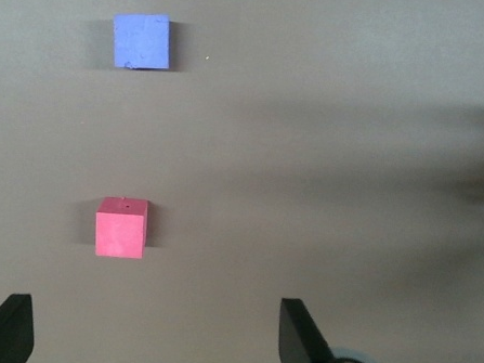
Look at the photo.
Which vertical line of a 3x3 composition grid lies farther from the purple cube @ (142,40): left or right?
right
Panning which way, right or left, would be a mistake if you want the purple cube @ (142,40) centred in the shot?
right
